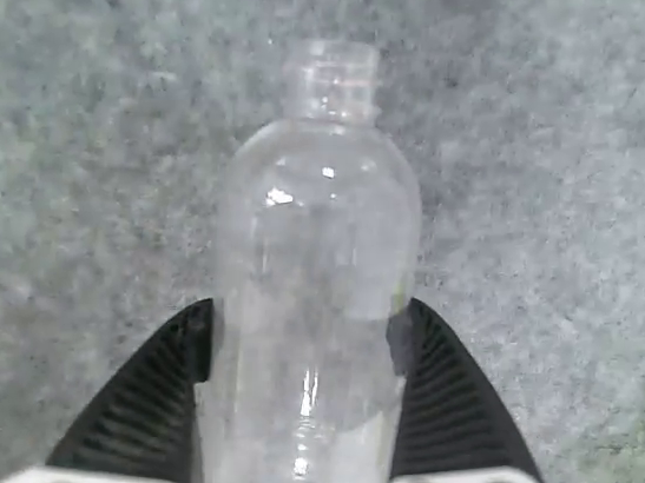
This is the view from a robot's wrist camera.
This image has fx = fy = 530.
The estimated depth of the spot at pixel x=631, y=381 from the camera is 0.212 meters.
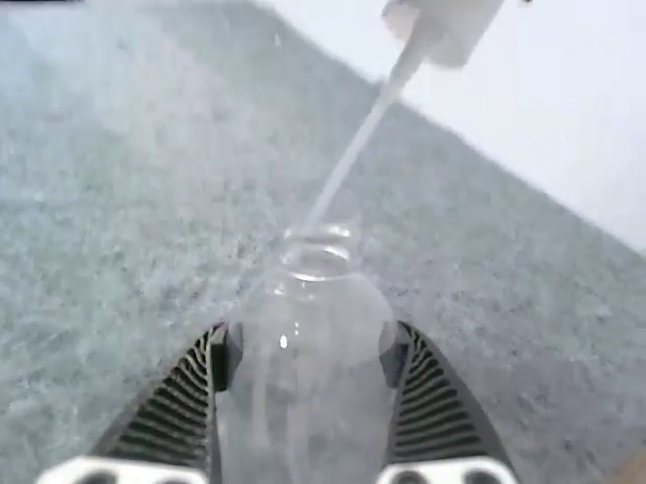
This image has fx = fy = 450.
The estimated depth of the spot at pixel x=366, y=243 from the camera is 0.302 meters.
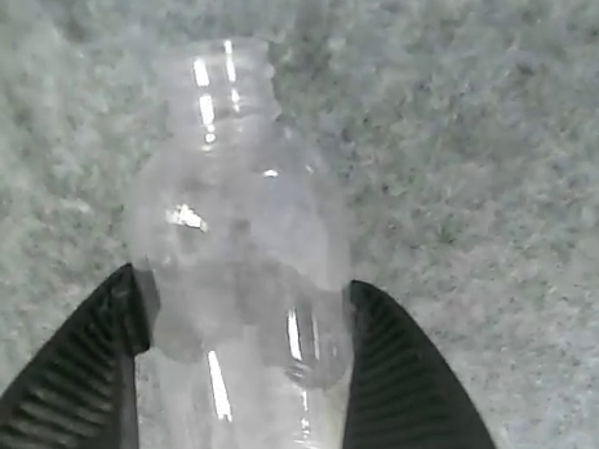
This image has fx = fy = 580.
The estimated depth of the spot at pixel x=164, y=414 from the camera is 0.152 meters.
